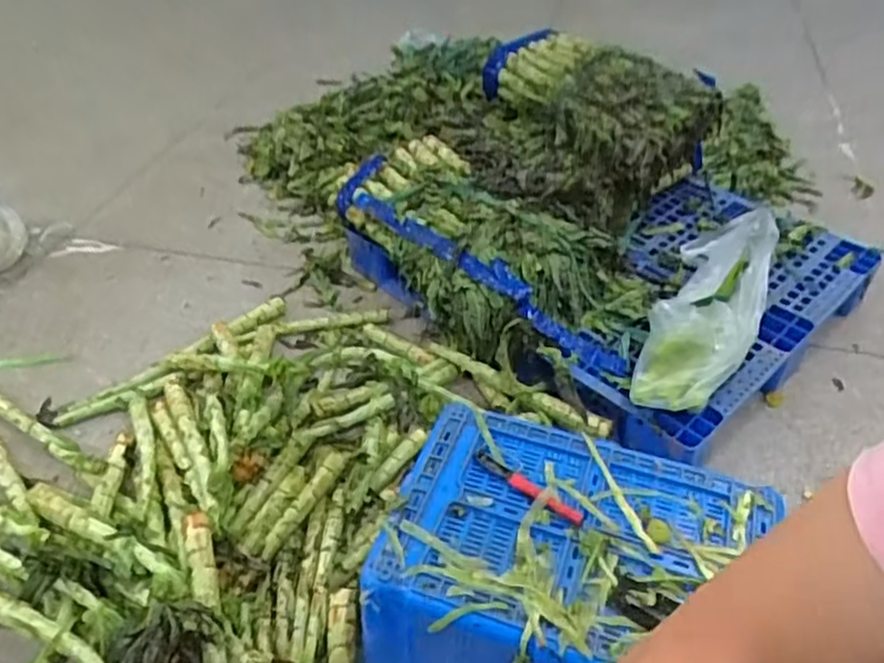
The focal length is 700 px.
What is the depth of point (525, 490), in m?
1.137
